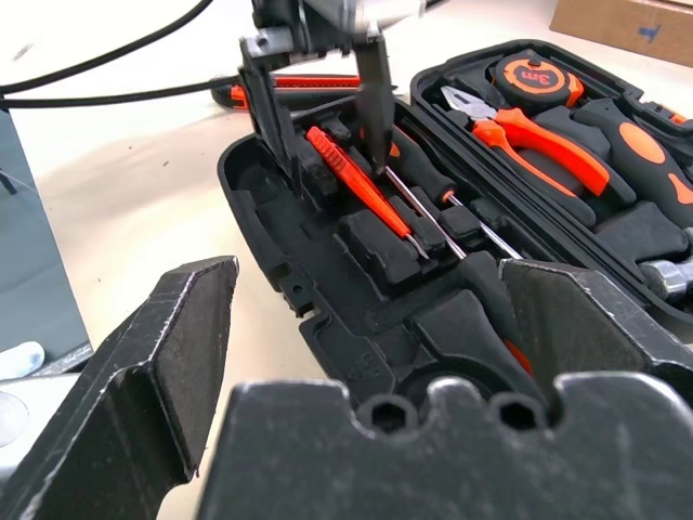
Along the viewing direction, how far away is the surface at (276, 259)?
Options: 117mm | 61mm | 223mm
223mm
Find the depth of the surface at (635, 109).
Options: 1234mm | 605mm | 146mm | 297mm
297mm
Find the distance between the surface at (397, 193) and the camera.
Options: 63mm | 130mm | 267mm
267mm
In this picture, how far from the camera is the surface at (554, 327)?
Options: 80mm | 116mm | 56mm | 39mm
80mm
Between the surface at (433, 369) and the surface at (554, 327), how far is it?
Options: 125mm | 272mm
125mm
need distance the surface at (72, 200) to the surface at (167, 156)
Options: 34mm | 70mm
70mm
nearer the camera? the surface at (433, 369) or the surface at (167, 156)
Options: the surface at (433, 369) | the surface at (167, 156)
the surface at (433, 369)
Give me the depth of the surface at (72, 200).
Options: 287mm | 576mm
287mm
